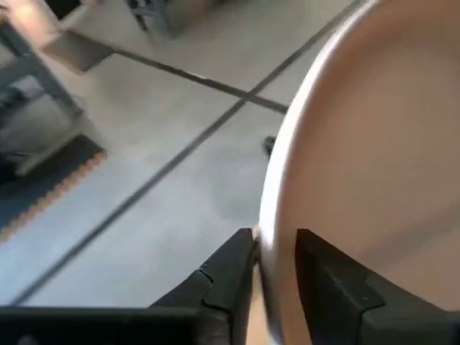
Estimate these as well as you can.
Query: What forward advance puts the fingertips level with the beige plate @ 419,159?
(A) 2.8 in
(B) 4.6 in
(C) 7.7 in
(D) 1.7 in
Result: D
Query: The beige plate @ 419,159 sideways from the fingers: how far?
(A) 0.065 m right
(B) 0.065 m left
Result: A
